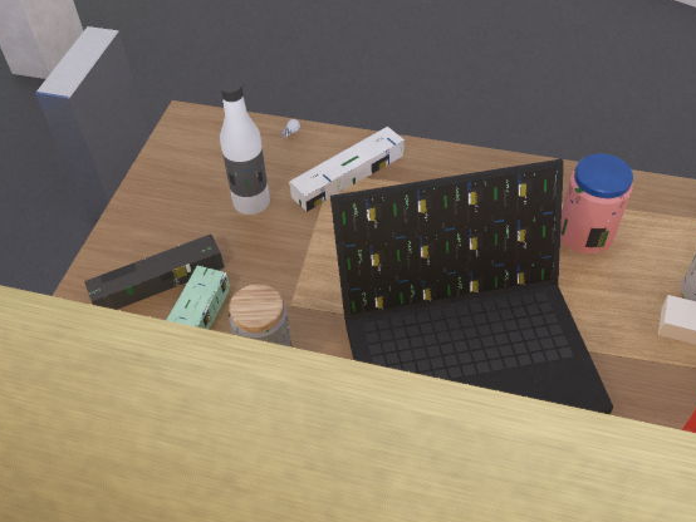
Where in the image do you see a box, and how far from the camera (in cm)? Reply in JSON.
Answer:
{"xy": [153, 274], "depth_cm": 111.8}

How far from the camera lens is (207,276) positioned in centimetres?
111.1

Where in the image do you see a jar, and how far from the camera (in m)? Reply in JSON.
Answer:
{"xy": [259, 315], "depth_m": 0.983}

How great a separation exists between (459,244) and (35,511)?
0.620m

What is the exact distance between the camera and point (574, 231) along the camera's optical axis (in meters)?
1.139

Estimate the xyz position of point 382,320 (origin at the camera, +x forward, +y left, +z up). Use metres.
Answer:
(1.086, -0.048, -0.083)

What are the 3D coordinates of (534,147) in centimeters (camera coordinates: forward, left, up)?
(267.5, -63.4, 38.7)

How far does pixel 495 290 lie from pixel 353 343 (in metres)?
0.217

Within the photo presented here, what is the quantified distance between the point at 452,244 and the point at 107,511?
0.593 metres

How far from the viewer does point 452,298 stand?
1100 millimetres

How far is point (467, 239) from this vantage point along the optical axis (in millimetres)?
1058

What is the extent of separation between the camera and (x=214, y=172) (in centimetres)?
130.2

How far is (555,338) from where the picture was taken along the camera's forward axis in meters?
1.060

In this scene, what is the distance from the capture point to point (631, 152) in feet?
8.682

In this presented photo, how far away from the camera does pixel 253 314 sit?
38.75 inches

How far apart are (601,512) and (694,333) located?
28.81 inches
